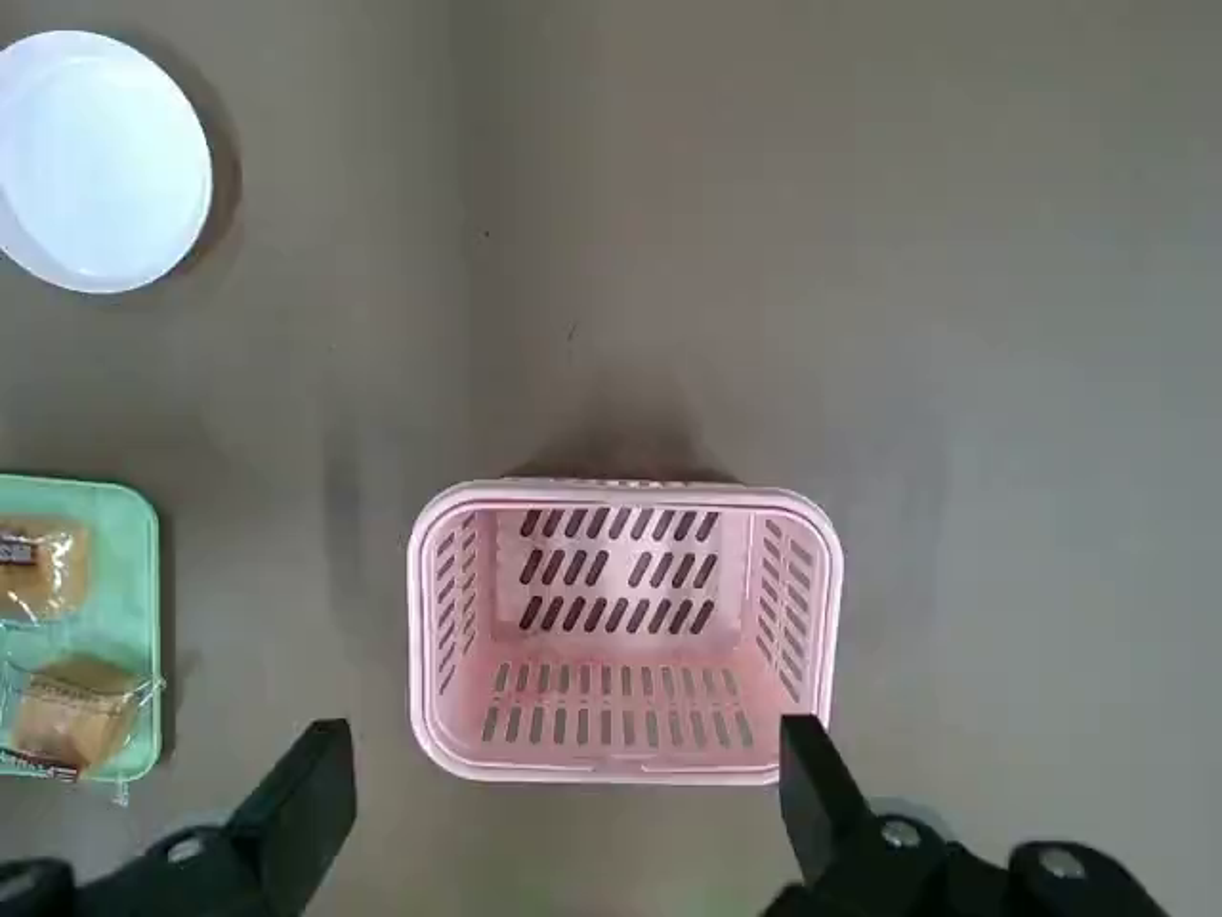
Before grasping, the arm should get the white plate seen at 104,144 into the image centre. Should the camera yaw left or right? left
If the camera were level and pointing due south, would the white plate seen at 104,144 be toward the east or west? east
